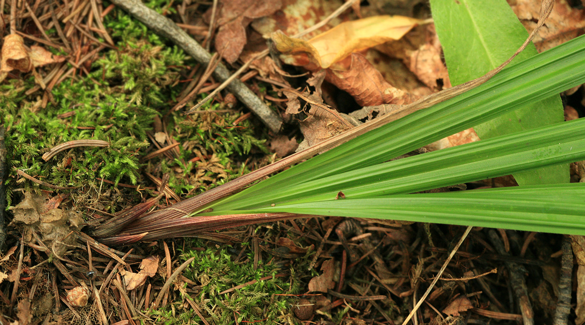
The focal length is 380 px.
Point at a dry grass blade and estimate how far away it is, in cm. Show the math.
Pixel: (74, 145)
Edge pixels: (42, 154), (106, 141)
Apparent size = sqrt((106 - 42)^2 + (154 - 141)^2) = 65 px
Actual size ≈ 2.3 cm
Distance from the camera = focal length * actual size / apparent size = 380 * 2.3 / 65 = 13.4 cm
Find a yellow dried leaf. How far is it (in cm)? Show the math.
Pixel: (342, 41)
Edge pixels: (281, 56), (420, 21)
Apparent size = sqrt((420 - 281)^2 + (56 - 21)^2) = 143 px
Actual size ≈ 6.3 cm
Distance from the camera = focal length * actual size / apparent size = 380 * 6.3 / 143 = 16.7 cm
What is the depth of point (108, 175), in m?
0.135
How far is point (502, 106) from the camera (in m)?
0.119
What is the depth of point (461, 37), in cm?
14.7
